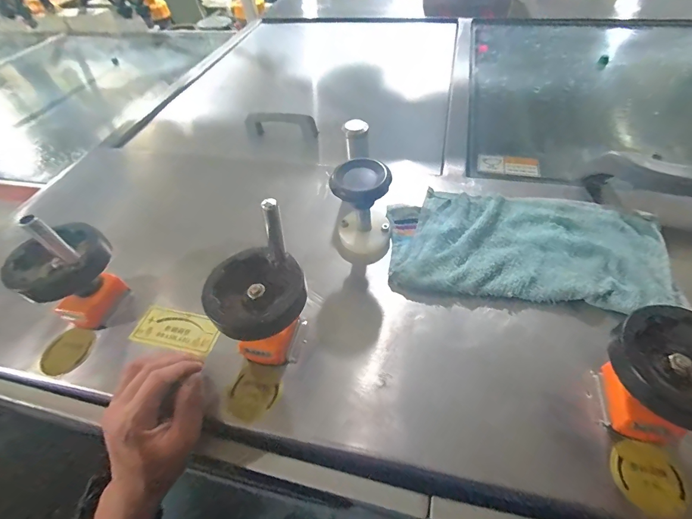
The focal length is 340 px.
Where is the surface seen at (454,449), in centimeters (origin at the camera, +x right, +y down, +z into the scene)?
(11.9, 20.8, 37.0)

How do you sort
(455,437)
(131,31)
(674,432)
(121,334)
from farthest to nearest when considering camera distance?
(131,31)
(121,334)
(455,437)
(674,432)

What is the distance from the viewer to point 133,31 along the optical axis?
1.327 metres

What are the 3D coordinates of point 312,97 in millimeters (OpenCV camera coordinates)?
(-137, -686, 1443)

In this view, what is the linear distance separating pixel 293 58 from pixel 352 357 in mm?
1272

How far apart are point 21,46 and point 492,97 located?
5.498 ft

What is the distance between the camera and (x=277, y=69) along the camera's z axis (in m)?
1.293

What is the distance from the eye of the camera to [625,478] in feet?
0.961

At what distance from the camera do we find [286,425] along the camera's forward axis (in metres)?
0.354

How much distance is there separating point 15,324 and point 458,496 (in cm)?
56.1

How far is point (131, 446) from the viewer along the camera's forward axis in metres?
0.304

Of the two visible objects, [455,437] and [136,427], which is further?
[455,437]

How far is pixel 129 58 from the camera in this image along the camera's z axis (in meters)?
1.293

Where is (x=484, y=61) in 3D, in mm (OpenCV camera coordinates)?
(351, -501, 842)

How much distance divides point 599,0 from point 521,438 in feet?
4.862

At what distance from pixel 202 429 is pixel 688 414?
423 millimetres

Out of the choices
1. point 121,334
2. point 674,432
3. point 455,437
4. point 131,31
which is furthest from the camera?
point 131,31

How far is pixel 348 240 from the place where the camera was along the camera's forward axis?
476 mm

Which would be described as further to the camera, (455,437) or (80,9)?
(80,9)

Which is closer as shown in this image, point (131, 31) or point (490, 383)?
point (490, 383)

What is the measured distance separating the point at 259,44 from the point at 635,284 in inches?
49.39

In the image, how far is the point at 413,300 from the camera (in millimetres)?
421

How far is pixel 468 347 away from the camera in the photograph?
398 millimetres
